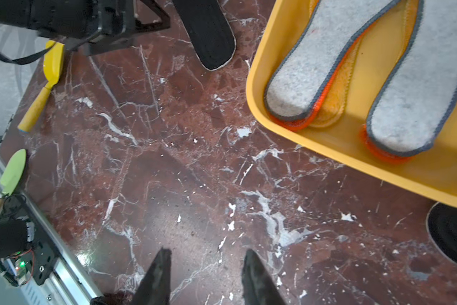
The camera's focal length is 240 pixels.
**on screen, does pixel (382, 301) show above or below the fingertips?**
below

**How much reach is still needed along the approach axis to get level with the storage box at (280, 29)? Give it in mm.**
251mm

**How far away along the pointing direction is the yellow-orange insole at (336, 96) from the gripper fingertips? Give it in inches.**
8.3in

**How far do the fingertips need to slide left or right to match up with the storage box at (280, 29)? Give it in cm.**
right: 9.3cm

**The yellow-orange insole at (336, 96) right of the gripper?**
yes

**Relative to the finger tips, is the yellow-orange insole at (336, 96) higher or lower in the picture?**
higher

